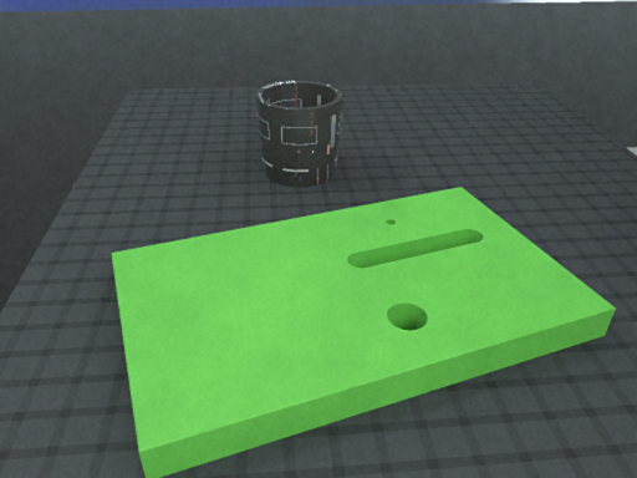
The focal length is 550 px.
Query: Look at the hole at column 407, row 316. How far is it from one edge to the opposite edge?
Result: 1.8cm
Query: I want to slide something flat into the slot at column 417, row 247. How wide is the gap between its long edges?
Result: 1.4cm
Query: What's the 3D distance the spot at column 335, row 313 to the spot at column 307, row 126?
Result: 15.1cm
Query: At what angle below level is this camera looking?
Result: 33 deg
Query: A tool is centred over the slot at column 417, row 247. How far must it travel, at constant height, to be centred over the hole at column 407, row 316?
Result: 5.6cm
